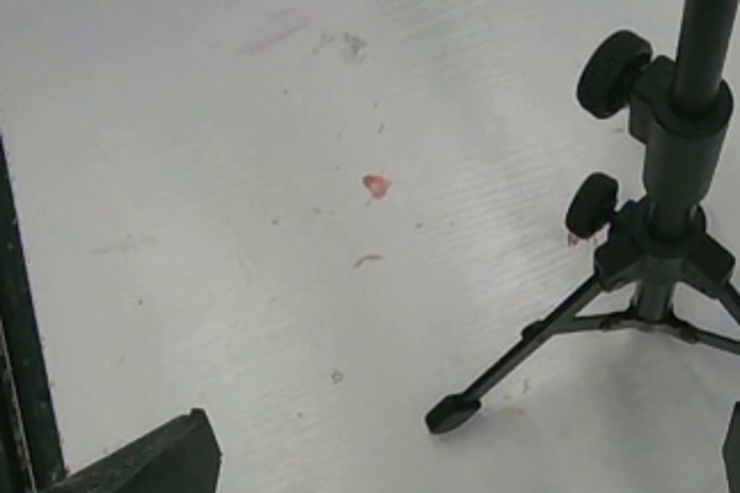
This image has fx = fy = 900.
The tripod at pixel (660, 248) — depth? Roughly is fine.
approximately 11 inches
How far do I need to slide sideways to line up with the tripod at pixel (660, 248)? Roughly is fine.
2 inches right
